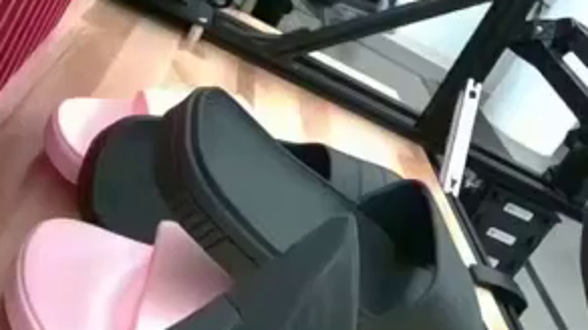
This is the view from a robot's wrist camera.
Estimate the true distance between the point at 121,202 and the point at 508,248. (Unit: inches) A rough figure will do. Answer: 26 in
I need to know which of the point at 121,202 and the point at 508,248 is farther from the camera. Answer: The point at 508,248
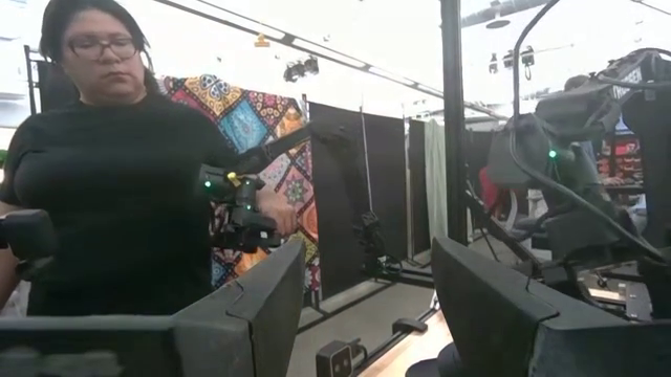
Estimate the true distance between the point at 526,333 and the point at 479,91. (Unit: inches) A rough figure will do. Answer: 173 in
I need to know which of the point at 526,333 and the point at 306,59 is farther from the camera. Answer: The point at 306,59
